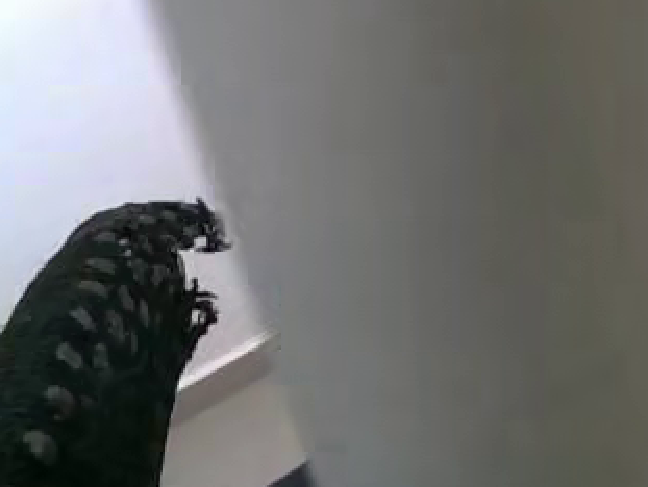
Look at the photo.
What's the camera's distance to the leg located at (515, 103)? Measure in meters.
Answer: About 0.041m
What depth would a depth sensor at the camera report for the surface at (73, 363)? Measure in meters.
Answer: About 0.068m
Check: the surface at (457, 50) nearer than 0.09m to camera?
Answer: Yes
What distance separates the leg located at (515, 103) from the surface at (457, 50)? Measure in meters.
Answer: About 0.004m
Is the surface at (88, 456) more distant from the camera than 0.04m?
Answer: Yes
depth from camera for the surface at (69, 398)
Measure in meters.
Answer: About 0.065m
